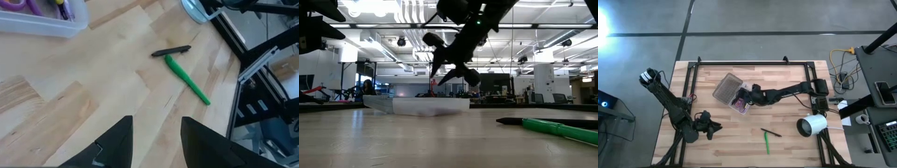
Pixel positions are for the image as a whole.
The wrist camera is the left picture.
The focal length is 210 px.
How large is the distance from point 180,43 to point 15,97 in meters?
0.359

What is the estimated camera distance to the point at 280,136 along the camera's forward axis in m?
2.044

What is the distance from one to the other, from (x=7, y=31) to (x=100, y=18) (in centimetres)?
14.5

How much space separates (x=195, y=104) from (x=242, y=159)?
356mm

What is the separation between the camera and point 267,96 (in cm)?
72.7

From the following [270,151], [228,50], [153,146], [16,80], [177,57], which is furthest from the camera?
[270,151]

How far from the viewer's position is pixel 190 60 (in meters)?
0.473

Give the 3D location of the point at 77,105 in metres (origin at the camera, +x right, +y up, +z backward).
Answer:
(-0.086, -0.026, -0.238)

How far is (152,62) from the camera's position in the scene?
0.372 m

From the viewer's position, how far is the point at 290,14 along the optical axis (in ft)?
1.897

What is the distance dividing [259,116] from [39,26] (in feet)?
2.561

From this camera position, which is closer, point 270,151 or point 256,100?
point 256,100

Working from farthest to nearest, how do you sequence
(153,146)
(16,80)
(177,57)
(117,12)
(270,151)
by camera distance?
(270,151) → (177,57) → (117,12) → (153,146) → (16,80)

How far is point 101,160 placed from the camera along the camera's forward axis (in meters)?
0.060

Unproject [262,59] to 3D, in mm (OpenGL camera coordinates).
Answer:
(339, 73, -631)

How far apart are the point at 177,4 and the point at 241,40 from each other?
30.2cm

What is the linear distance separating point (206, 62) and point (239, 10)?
5.81 inches

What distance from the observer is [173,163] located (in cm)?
30.5

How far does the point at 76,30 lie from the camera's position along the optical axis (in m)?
0.248

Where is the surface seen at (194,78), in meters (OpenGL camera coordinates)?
(0.097, 0.011, -0.450)

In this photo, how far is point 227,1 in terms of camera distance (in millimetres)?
501

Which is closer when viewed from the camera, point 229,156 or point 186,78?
point 229,156

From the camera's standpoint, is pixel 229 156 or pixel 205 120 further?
pixel 205 120
